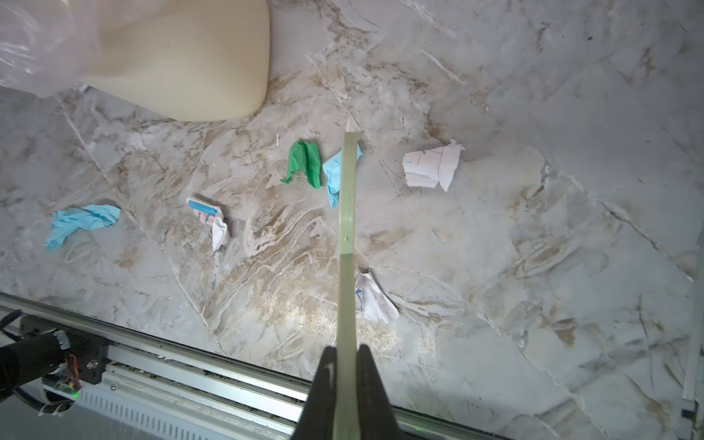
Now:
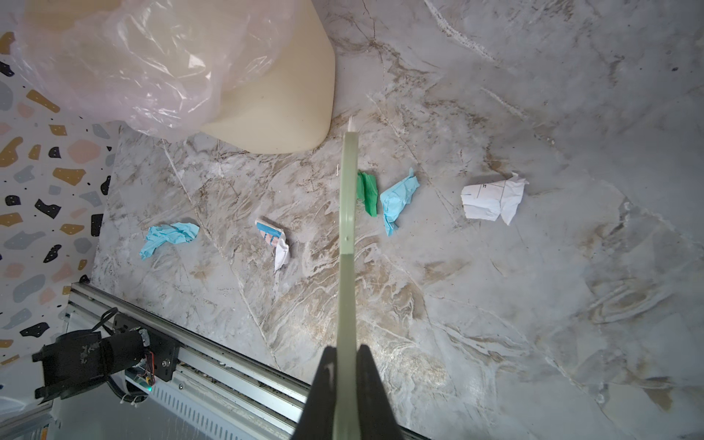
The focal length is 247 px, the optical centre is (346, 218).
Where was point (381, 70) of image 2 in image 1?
[320, 27]
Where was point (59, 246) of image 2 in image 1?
out of view
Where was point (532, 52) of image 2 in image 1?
[469, 15]
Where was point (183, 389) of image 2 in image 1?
[117, 389]
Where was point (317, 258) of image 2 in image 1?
[260, 235]
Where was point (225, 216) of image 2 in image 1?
[151, 195]
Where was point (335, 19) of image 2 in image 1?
out of view
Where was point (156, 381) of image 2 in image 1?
[83, 385]
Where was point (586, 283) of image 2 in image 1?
[512, 242]
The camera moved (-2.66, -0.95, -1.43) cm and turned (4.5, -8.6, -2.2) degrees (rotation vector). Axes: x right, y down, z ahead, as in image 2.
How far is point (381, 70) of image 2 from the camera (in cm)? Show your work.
Same point in image 1: (320, 27)
Lens distortion: small, but non-square pixels can throw off triangulation
Estimated depth ~ 38.1 cm
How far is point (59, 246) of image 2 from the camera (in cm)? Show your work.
Same point in image 1: out of view, so can't triangulate
Estimated depth ~ 60.4 cm
